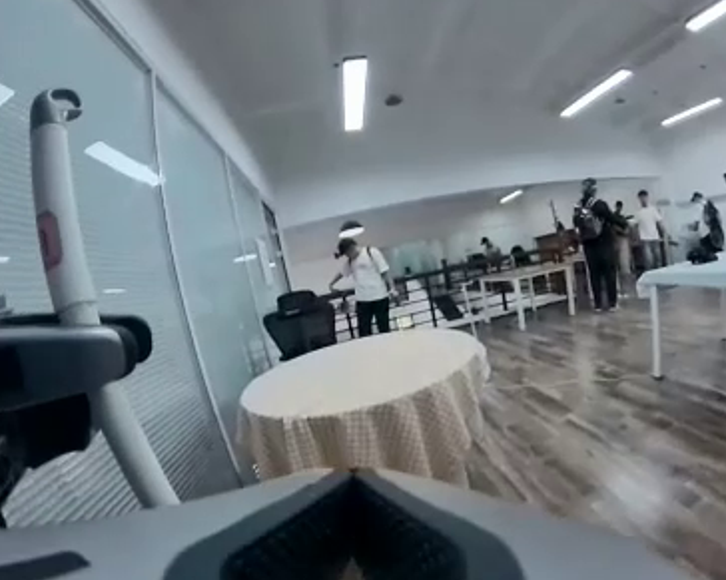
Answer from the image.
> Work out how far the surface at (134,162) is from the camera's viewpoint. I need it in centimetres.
99.5 cm.
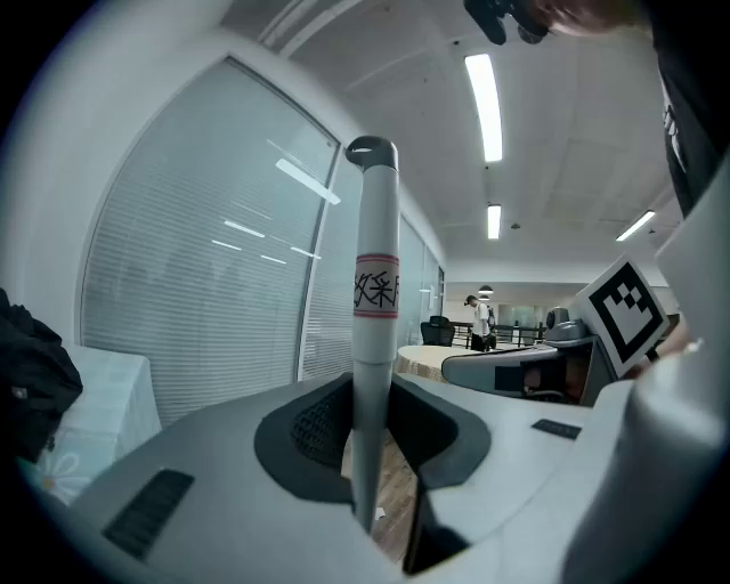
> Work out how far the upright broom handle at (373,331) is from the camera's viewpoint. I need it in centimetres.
7.8 cm.
